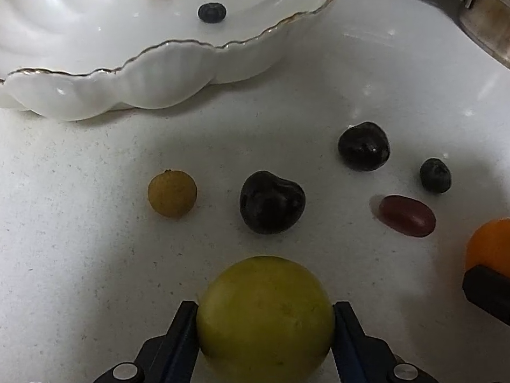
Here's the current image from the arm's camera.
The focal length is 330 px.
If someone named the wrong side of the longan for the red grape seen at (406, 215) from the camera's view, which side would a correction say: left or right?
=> right
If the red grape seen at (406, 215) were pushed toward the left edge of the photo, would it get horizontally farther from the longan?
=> no
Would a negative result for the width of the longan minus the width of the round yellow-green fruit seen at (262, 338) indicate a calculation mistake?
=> no
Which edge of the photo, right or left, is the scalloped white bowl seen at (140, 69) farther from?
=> right
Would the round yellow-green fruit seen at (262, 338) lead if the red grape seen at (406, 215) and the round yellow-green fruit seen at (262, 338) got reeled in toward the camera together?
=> yes
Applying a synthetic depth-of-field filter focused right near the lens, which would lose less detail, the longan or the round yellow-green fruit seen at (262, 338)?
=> the round yellow-green fruit
